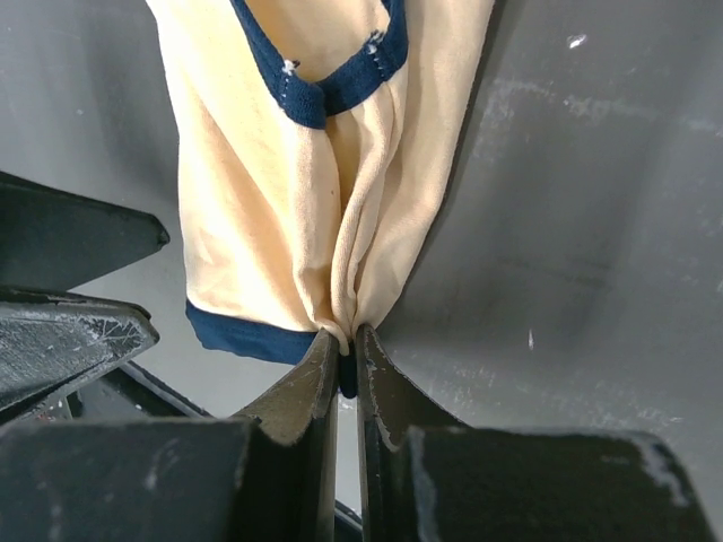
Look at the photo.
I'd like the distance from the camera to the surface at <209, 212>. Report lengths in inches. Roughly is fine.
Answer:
Roughly 5 inches
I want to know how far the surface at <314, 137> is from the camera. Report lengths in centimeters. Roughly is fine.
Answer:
Roughly 10 centimeters
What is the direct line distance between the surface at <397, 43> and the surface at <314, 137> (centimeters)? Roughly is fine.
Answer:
Roughly 3 centimeters
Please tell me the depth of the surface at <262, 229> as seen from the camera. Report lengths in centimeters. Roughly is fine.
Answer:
Roughly 13 centimeters
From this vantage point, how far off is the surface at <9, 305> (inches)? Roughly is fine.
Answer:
Roughly 4 inches
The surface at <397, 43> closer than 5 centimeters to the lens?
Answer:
No
